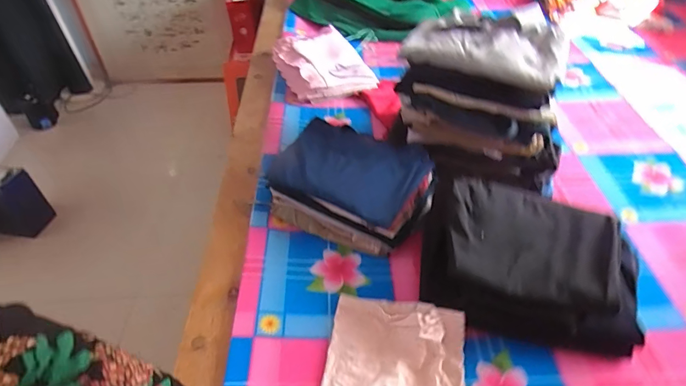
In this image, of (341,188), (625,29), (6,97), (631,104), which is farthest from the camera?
(6,97)

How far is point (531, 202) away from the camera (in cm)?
76.8

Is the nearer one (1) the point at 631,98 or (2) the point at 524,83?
(2) the point at 524,83

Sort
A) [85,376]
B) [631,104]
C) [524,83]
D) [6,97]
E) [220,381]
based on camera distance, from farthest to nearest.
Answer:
[6,97] > [631,104] > [524,83] > [220,381] > [85,376]

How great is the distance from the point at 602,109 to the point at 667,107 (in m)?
0.184

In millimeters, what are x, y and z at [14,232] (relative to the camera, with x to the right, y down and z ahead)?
(-1327, 159, 1711)

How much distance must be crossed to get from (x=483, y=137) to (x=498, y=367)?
0.442m

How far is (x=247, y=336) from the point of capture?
694 millimetres

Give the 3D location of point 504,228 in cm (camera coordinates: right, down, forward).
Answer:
(27.7, 6.1, 72.6)

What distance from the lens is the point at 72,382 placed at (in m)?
0.361

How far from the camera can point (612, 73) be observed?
1329 mm

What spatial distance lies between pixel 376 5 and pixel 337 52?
0.565 meters

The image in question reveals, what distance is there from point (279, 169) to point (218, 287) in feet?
0.893

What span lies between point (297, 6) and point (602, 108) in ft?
3.557

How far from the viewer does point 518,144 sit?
85.9 cm

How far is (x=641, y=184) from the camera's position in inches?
37.86

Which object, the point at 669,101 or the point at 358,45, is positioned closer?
the point at 669,101

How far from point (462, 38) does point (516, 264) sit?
1.425 ft

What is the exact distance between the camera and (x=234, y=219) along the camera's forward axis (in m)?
0.900

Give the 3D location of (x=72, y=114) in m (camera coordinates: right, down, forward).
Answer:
(-1.551, -0.452, 2.429)

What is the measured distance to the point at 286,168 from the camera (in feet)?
2.921

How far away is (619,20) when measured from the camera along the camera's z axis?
4.810ft

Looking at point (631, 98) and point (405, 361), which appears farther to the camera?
point (631, 98)
